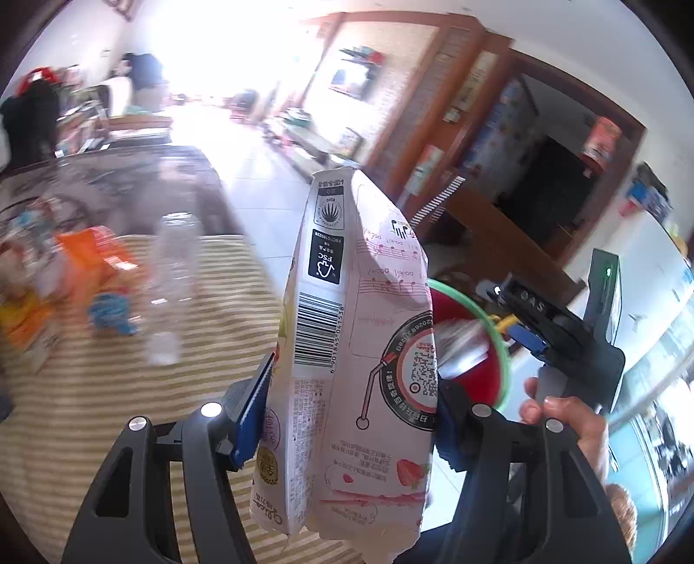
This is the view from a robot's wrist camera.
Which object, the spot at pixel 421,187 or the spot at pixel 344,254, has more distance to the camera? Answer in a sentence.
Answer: The spot at pixel 421,187 lies farther out.
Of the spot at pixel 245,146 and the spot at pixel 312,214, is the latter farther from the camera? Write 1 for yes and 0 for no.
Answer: 0
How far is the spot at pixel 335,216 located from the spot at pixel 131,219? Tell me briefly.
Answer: Roughly 39.4 cm in a straight line.
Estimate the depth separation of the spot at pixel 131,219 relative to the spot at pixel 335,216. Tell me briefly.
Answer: 20.2 cm more distance.
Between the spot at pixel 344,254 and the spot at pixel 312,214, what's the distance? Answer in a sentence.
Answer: The distance is about 2.0 cm.
